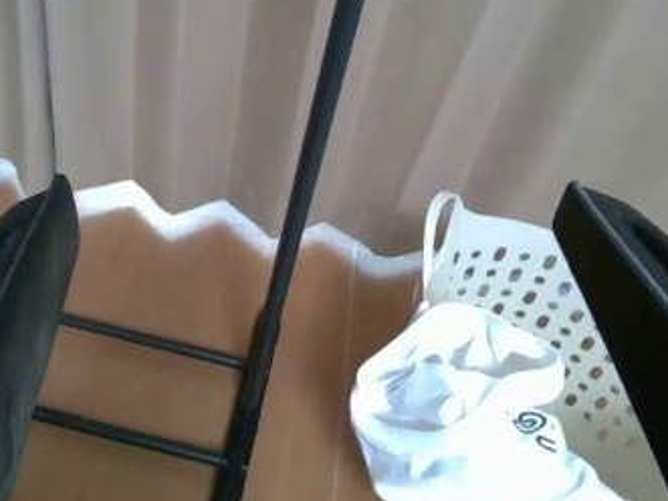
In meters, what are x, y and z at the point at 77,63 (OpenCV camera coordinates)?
(-0.404, -0.295, 0.995)

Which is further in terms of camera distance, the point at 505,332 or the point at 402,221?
the point at 402,221

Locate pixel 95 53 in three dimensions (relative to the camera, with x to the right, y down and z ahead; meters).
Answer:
(-0.376, -0.311, 0.998)

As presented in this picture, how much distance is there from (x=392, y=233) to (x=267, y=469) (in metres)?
0.491

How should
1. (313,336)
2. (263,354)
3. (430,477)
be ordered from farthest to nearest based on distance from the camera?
(313,336)
(263,354)
(430,477)

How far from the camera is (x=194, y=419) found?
0.931 metres

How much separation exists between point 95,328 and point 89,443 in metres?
0.188

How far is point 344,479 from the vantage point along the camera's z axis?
3.052ft

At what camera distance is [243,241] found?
122.7 centimetres

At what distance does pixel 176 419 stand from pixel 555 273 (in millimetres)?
565

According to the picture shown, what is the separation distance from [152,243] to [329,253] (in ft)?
1.100

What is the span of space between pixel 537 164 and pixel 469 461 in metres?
0.606

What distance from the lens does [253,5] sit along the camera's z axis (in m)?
0.982

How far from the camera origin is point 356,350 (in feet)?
3.626

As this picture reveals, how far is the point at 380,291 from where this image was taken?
4.017ft

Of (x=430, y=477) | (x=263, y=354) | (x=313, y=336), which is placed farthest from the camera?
(x=313, y=336)

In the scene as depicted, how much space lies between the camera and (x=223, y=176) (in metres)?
1.200

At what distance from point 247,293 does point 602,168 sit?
2.032 feet

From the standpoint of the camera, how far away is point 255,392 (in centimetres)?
88.8

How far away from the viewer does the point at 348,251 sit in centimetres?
126.7

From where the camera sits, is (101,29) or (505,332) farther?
(101,29)

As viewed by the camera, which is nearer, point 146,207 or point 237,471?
point 237,471

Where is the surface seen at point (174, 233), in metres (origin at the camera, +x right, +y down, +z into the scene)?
(-0.297, -0.032, 1.199)
